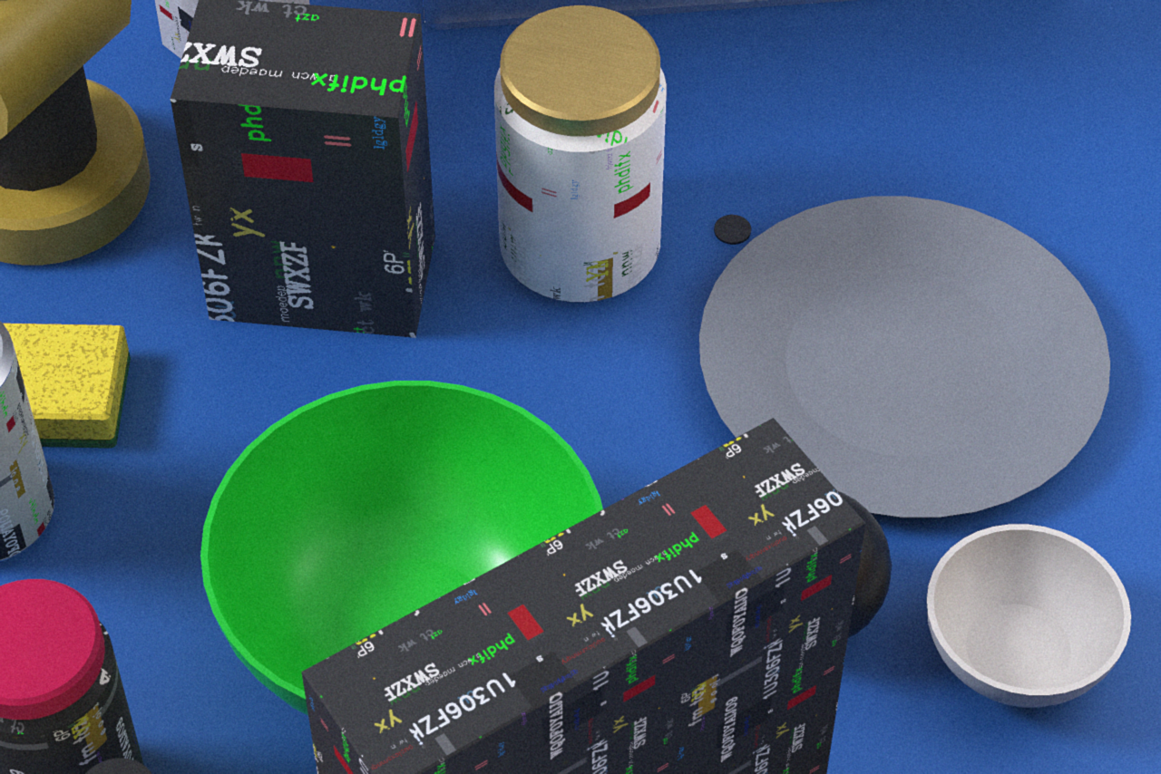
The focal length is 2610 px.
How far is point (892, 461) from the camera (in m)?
1.253
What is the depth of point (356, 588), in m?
1.211
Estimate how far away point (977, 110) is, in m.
1.403
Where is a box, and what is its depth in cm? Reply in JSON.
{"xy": [307, 164], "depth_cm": 121.1}
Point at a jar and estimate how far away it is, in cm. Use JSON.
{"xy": [580, 152], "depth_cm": 122.6}
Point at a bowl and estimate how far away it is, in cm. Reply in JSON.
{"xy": [1027, 614], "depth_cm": 120.2}
